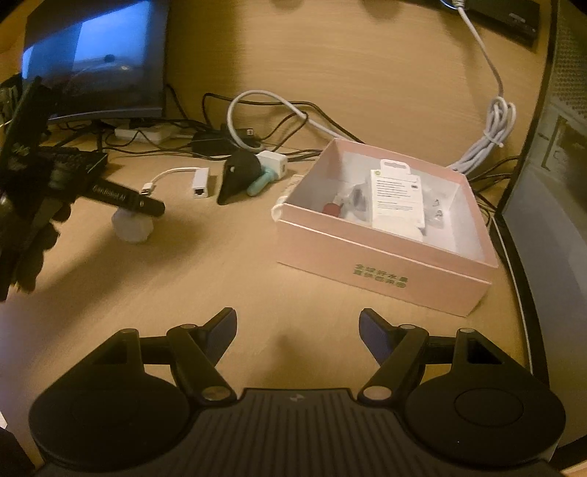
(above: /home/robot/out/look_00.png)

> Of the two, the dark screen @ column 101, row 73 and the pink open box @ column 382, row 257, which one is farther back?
The dark screen.
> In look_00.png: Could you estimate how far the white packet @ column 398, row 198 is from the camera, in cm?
30.0 centimeters.
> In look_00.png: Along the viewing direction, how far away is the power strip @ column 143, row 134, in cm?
48.7 centimeters.
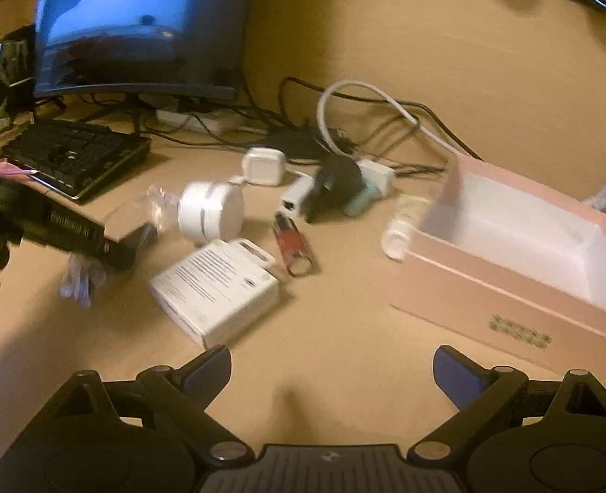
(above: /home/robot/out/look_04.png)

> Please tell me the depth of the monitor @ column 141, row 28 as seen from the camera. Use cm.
41.9 centimeters.
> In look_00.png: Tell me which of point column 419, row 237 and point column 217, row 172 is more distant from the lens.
Point column 217, row 172.
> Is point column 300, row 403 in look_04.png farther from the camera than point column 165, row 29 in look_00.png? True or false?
False.
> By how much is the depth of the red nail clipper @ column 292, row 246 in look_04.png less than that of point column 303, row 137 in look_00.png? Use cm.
17.8 centimeters.
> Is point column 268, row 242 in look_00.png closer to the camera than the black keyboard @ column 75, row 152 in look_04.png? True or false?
True.
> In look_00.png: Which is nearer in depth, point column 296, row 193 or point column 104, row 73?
Point column 296, row 193.
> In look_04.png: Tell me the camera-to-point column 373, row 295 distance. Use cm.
26.4 centimeters.
